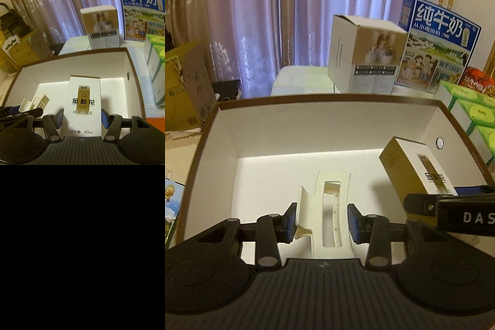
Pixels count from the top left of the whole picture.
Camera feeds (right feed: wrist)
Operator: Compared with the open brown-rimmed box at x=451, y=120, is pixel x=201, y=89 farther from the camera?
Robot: Yes.
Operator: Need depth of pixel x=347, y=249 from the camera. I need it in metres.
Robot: 0.122 m.
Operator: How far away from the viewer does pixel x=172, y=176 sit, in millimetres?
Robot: 565 mm.
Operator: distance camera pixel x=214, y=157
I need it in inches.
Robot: 7.9 in.
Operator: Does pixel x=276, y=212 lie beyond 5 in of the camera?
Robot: Yes.
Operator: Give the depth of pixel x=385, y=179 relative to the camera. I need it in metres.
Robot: 0.306 m.
